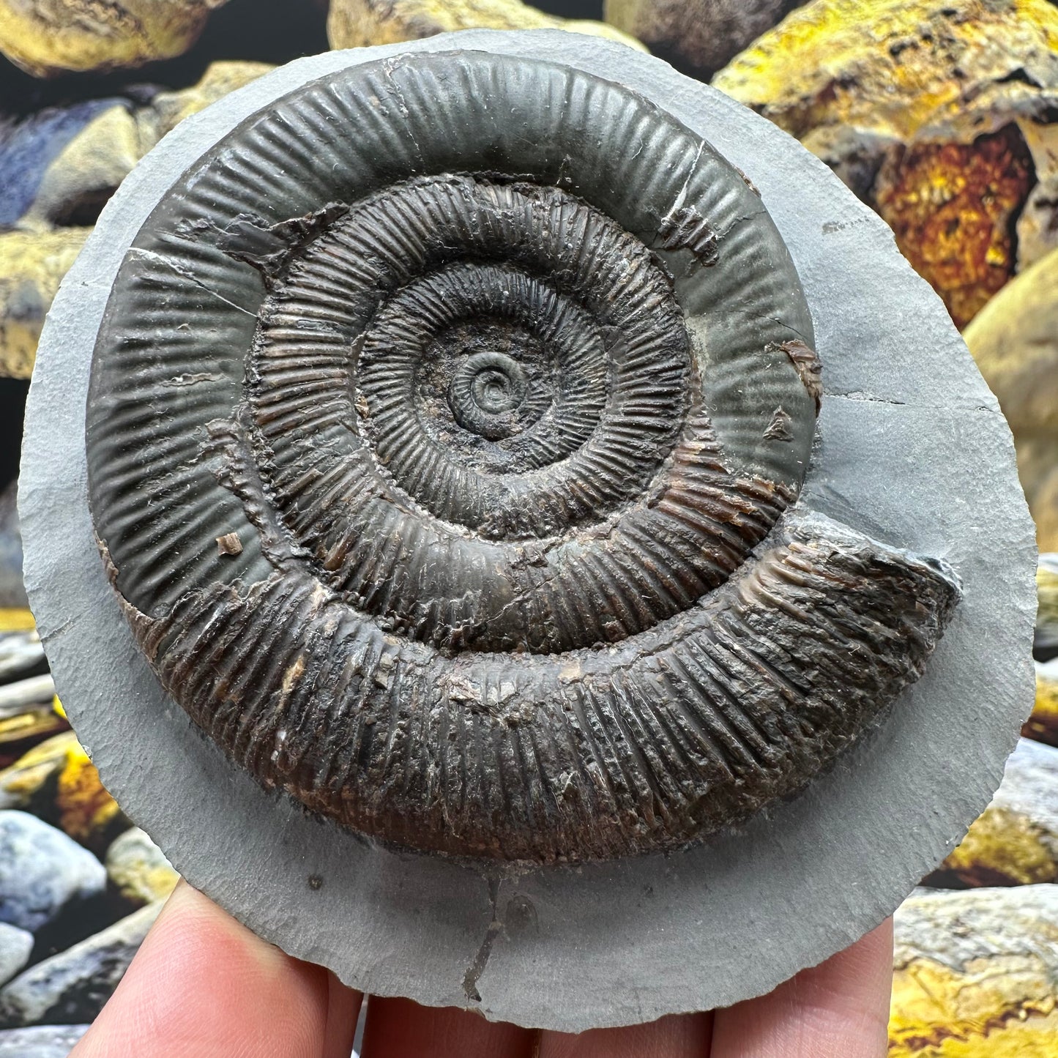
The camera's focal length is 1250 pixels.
Query: Any idea how wide the rock with dark markings at (x=480, y=632) is? [metres] Answer in a sentence.
Result: The physical width of the rock with dark markings at (x=480, y=632) comes out to 0.098 m.
